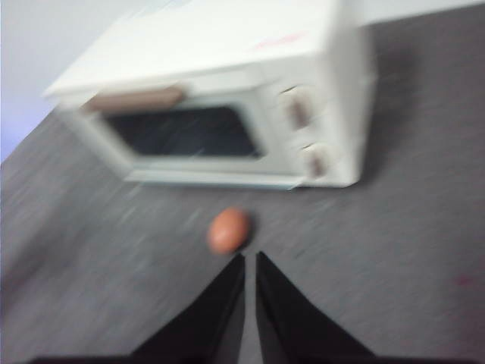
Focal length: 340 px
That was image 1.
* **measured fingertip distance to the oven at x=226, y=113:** 27 cm.
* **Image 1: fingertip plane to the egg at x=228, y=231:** 25 cm.
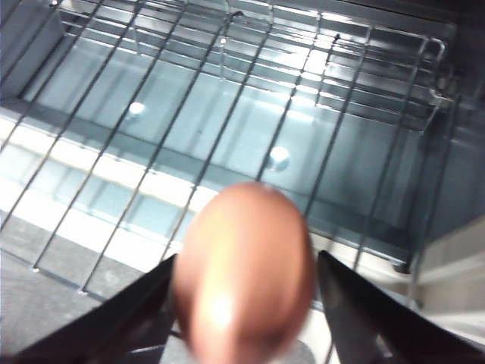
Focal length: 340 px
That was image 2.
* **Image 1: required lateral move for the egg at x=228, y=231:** Left.
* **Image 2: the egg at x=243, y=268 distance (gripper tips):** 4 cm.
